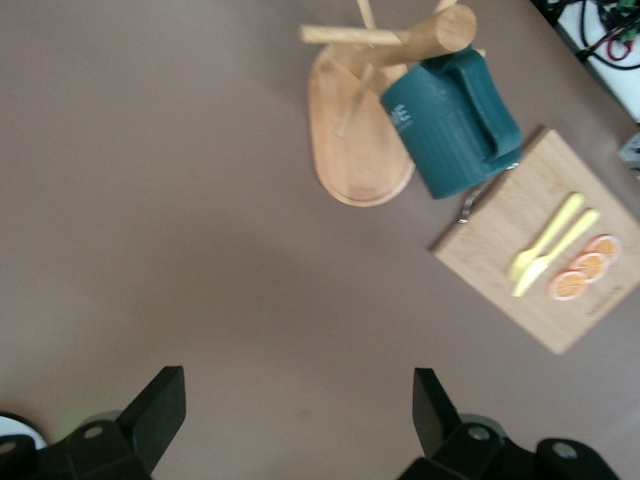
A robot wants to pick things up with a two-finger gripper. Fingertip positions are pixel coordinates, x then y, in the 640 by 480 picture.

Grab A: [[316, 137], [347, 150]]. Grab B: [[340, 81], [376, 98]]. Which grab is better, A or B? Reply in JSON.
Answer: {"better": "B", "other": "misses"}

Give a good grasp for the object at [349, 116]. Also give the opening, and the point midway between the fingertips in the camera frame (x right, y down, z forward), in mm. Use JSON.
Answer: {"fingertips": [[338, 92], [372, 107]], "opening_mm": 45, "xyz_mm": [38, -171, 459]}

